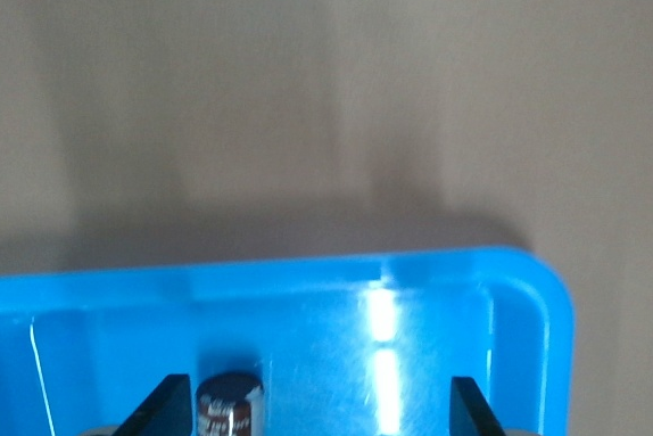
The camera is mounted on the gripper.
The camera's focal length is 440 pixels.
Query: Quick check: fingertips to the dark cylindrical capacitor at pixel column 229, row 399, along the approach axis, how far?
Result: 2.1 cm.
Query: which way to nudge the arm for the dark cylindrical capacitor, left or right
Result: Left.
